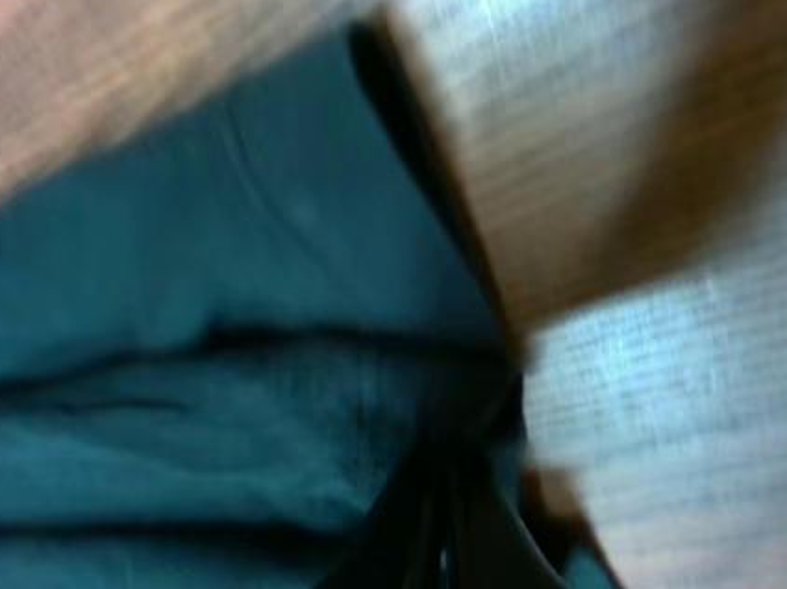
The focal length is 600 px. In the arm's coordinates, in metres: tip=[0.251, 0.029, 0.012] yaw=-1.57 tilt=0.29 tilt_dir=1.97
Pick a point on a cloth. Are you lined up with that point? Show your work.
Cloth: at (169, 360)
Spot straight below the gripper: (464, 405)
Offset right in the image ≈ -0.064 m
Offset up in the image ≈ -0.005 m (measured in the arm's xy plane; from this camera angle, the point appears above the landing spot)
Image right, in the arm's axes = (cos(yaw), sin(yaw)) = (cos(-1.57), sin(-1.57)) = (0.001, -1.000)
Image up, in the arm's axes = (-sin(yaw), cos(yaw)) = (1.000, 0.001)
Move = offset right · image right + offset up · image up = -0.064 · (0.001, -1.000) + (-0.005) · (1.000, 0.001) = (-0.005, 0.064) m
Goal = tip + move = (0.251, 0.029) + (-0.005, 0.064) = (0.246, 0.093) m
Length of the move = √((-0.005)² + 0.064²) = 0.064 m
Lined up (within 0.02 m)? 0.064 ≥ 0.02, so no
